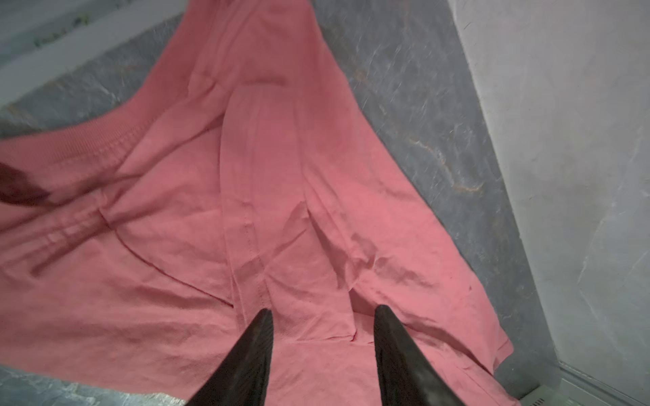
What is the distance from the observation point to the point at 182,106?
0.491ft

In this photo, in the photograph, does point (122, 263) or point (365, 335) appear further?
point (365, 335)

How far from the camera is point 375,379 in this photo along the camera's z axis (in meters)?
0.265

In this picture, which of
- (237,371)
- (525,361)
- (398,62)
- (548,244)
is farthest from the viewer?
(525,361)

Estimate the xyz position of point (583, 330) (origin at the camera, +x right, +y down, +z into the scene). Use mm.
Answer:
(616, 306, 544)

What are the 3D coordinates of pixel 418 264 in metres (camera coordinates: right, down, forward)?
(0.119, 0.083, 0.288)

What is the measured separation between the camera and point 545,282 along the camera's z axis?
0.523 meters

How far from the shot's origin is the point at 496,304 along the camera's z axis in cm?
41.1

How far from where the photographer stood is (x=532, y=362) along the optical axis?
1.720 ft

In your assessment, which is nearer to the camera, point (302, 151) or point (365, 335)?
point (302, 151)

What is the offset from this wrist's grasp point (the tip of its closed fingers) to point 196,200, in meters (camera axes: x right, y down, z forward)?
(-0.090, -0.047, 0.066)

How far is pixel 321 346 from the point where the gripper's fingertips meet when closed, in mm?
157

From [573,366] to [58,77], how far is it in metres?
1.164

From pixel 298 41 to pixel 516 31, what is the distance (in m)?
0.288

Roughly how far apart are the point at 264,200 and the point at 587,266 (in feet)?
1.985

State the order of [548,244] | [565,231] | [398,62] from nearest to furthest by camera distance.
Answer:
[398,62] → [565,231] → [548,244]

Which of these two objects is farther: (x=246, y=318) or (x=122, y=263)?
(x=246, y=318)

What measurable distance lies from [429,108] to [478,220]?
0.194 m

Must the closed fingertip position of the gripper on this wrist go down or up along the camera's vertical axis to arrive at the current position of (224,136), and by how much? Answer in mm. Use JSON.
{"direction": "up", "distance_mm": 88}

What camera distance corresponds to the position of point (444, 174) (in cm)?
30.5

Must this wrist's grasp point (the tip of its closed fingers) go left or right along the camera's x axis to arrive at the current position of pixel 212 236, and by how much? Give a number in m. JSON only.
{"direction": "left", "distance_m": 0.082}

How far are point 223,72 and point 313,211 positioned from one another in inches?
4.88

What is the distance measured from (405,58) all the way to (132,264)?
11.78 inches

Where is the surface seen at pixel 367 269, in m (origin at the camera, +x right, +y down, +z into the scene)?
(0.046, 0.077, 0.248)

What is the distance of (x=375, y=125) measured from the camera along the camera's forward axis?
240 mm

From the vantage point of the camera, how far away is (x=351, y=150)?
20.9cm

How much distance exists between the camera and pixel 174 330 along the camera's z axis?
15.8 centimetres
